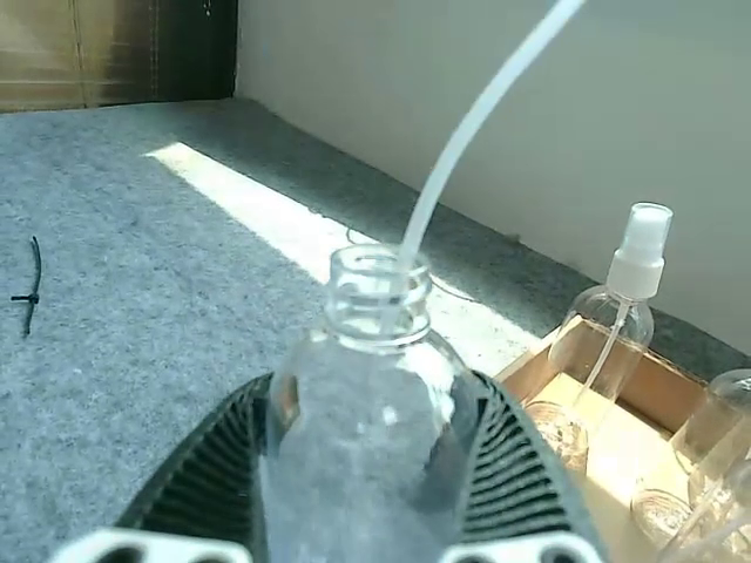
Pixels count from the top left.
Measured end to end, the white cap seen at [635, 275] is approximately 0.043 meters.
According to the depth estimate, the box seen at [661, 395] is 0.327 meters from the camera.
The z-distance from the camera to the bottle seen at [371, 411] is 0.104 meters.
